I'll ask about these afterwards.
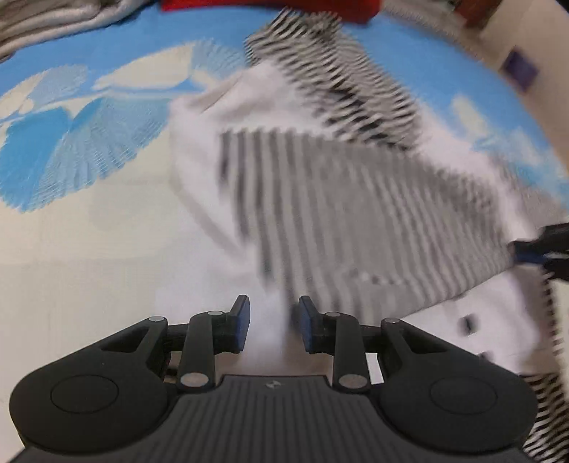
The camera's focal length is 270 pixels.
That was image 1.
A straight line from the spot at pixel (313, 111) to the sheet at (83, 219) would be 26.1cm long.
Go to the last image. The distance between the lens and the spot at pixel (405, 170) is 28.1cm.
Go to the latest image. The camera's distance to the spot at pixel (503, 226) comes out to 28.7cm.
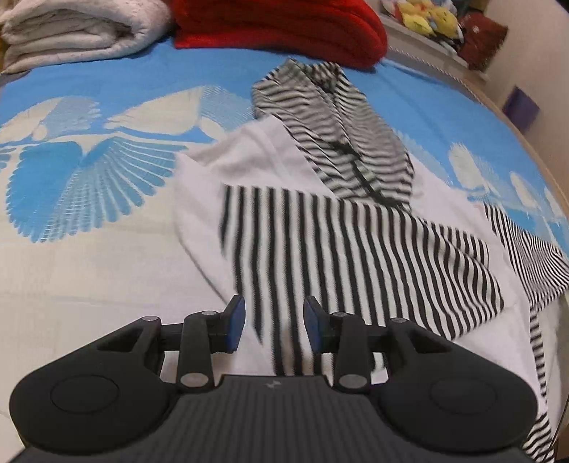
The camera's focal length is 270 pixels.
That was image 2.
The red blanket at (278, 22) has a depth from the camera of 50.6cm.
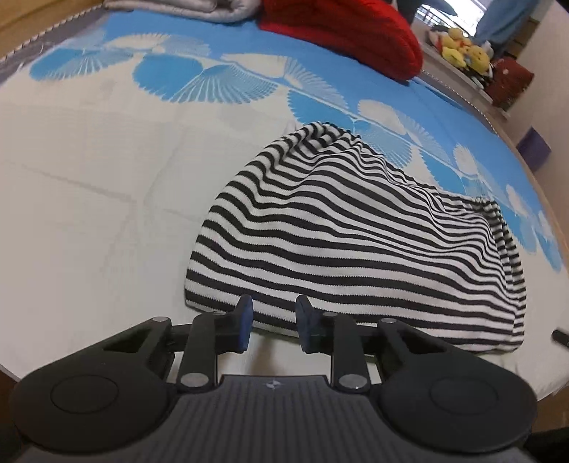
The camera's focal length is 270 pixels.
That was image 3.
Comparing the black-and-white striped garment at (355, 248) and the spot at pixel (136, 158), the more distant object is the spot at pixel (136, 158).
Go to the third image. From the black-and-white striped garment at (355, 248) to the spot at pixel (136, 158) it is 25.7cm.
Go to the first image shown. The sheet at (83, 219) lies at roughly 18.3cm from the camera.
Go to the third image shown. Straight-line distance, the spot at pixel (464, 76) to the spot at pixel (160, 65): 152.5cm.
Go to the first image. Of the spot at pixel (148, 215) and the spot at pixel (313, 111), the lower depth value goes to the spot at pixel (148, 215).
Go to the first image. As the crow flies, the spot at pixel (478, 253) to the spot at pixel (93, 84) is 53.5cm.
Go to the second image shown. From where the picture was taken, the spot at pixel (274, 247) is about 24.6cm away.
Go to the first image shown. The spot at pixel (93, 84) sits 26.2cm from the camera.
